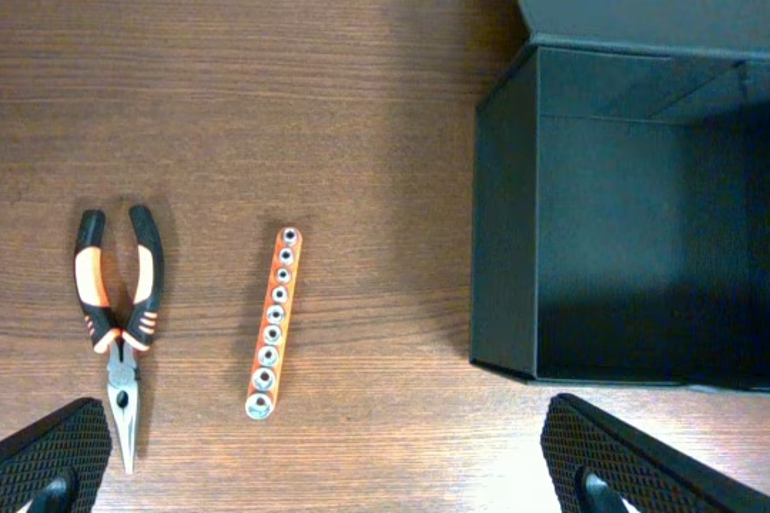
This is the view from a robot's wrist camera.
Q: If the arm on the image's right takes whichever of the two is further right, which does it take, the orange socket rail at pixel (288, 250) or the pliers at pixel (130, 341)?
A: The orange socket rail
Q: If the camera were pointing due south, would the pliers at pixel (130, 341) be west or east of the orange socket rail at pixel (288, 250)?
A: East
